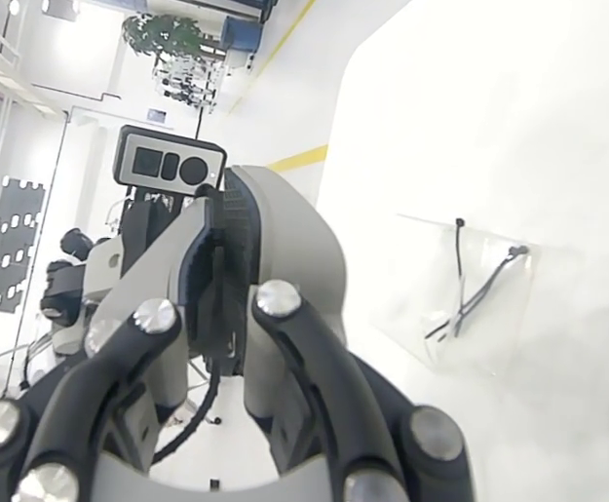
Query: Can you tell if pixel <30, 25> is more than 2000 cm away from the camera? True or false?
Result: false
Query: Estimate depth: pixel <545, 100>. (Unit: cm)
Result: I'd estimate 30.9 cm.
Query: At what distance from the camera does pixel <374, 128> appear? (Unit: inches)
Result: Approximately 20.8 in.
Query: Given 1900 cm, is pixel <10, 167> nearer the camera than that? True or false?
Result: true
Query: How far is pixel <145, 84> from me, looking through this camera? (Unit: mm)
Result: 8073 mm.
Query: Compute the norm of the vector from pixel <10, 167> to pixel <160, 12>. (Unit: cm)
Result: Roughly 501.6 cm.
